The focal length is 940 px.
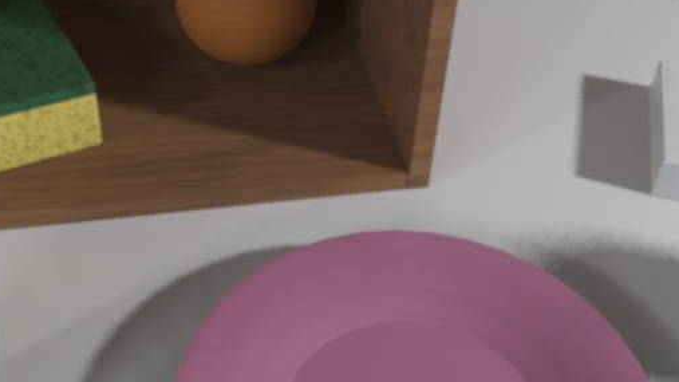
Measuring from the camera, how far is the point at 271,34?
0.470m

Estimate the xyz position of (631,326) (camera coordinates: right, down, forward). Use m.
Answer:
(0.124, 0.057, 0.397)

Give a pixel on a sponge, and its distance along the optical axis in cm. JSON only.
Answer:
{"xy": [7, 82], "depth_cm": 42.1}

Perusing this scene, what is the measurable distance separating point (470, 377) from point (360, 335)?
47mm

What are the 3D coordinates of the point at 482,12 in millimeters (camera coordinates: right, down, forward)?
(90, -112, 583)

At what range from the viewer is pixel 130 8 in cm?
54.1

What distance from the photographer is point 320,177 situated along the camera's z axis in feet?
1.445

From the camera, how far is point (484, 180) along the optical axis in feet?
1.516

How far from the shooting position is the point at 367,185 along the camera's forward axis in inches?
17.59

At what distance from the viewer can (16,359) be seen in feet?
1.204

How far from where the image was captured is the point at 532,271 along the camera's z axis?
391 mm

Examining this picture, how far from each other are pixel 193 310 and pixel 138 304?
2.3cm

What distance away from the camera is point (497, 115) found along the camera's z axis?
50.3cm
